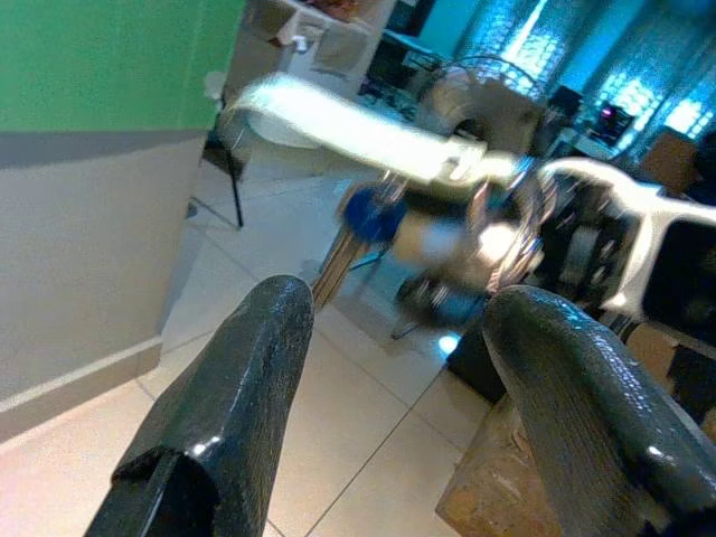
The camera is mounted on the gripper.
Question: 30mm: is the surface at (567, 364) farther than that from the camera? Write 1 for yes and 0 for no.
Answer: 1

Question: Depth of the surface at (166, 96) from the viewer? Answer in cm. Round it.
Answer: It's about 65cm away.

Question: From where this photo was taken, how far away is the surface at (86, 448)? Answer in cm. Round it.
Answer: That's 84cm.

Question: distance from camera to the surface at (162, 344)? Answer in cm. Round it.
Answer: It's roughly 107cm from the lens.

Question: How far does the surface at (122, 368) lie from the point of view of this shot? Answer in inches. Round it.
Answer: Estimated at 37in.

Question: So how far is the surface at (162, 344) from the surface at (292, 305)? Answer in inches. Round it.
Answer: Around 43in, point to point.

